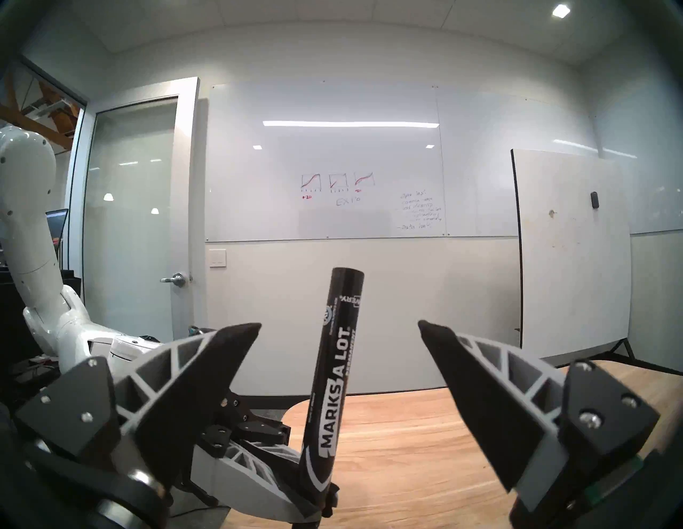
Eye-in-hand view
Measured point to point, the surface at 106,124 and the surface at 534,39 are 387 centimetres apart.
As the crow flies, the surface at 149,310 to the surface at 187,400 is 221 centimetres.
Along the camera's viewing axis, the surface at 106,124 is 178 centimetres out.
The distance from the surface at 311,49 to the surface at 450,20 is 120 centimetres.
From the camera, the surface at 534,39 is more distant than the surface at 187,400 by 172 centimetres.
